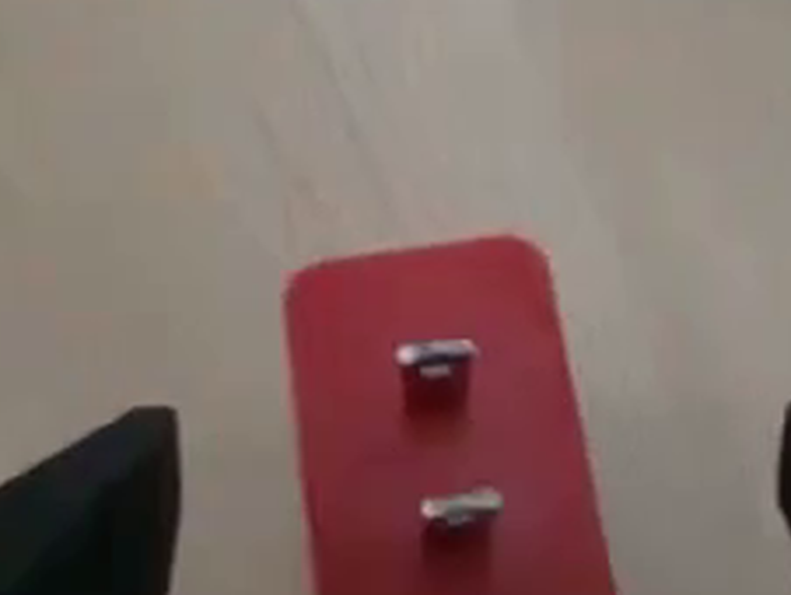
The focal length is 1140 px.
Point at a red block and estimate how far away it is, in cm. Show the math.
Pixel: (449, 481)
Opposite edges: (306, 503), (587, 463)
Size in the image = √((587 − 306)² + (503 − 463)²) = 284 px
True size ≈ 2.6 cm
Distance from the camera = focal length × true size / size in the image = 1140 × 2.6 / 284 = 10.4 cm
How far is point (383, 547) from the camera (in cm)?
10.4
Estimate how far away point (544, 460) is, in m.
0.106
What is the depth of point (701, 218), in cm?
17.4
